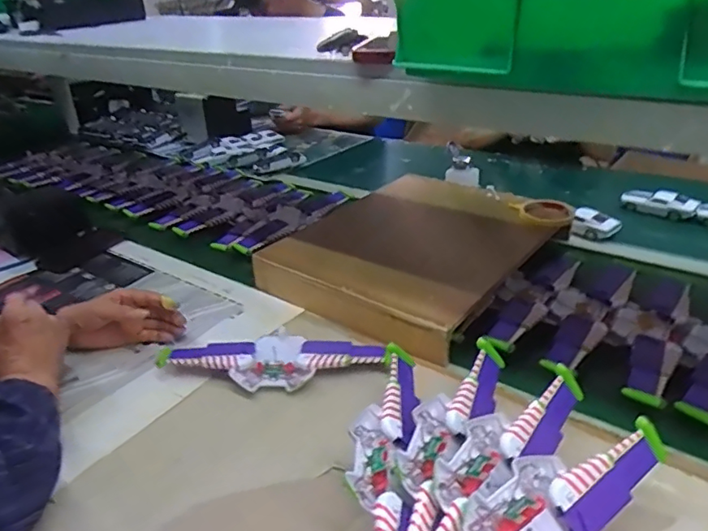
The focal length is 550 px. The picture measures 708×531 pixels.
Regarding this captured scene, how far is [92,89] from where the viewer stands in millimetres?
1698

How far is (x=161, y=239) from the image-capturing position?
112.5 cm

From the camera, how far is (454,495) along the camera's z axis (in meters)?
0.456

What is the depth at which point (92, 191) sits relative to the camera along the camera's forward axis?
126.5cm

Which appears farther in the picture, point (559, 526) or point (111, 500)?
point (111, 500)

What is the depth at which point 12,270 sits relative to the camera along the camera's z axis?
3.134ft

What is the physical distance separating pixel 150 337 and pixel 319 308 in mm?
238

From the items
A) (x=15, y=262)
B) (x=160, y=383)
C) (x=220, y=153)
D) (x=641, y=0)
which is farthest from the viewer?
(x=220, y=153)

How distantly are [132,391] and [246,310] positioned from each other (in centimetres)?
20.6

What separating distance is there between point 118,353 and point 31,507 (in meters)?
0.282

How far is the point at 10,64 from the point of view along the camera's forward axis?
1.084 meters

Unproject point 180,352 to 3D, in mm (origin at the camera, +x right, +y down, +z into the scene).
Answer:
(-221, 111, 698)

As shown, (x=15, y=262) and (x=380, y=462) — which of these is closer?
(x=380, y=462)

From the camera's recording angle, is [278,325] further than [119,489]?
Yes

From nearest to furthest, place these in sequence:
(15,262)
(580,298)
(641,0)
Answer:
1. (641,0)
2. (580,298)
3. (15,262)

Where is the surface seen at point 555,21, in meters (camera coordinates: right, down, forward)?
(0.155, -0.187, 0.420)

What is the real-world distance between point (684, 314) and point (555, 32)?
482mm

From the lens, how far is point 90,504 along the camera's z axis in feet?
1.777

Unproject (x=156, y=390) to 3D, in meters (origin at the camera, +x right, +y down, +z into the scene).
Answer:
(-0.244, 0.154, 0.674)

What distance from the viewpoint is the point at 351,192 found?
1171mm

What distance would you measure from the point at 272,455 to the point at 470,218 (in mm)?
540

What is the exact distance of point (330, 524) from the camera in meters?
0.501

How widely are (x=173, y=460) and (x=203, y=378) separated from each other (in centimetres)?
11.7
